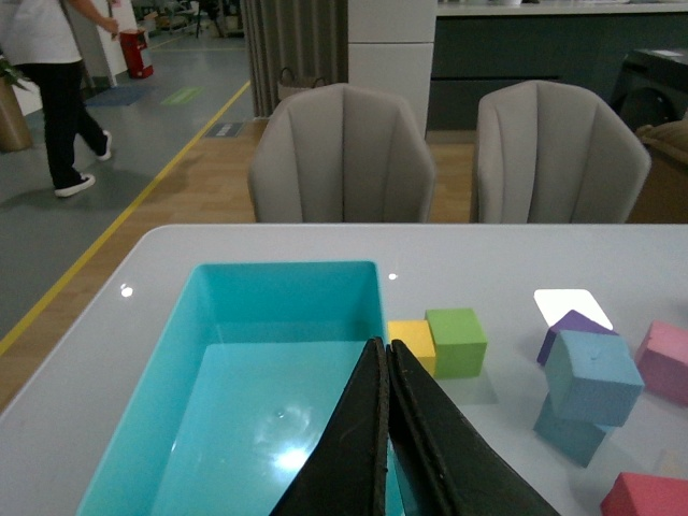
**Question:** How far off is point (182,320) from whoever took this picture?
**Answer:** ~50.0 centimeters

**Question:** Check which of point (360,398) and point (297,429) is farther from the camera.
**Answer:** Point (297,429)

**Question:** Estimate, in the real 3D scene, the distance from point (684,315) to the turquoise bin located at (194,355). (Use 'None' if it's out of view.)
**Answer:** ~69.6 centimeters

